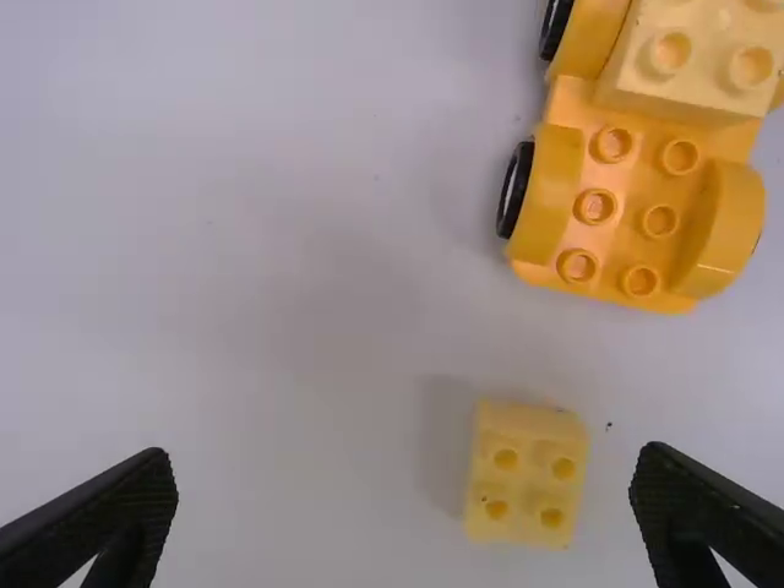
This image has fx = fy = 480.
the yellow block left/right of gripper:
Right
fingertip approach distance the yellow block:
32 mm
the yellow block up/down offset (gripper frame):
Down 35 mm
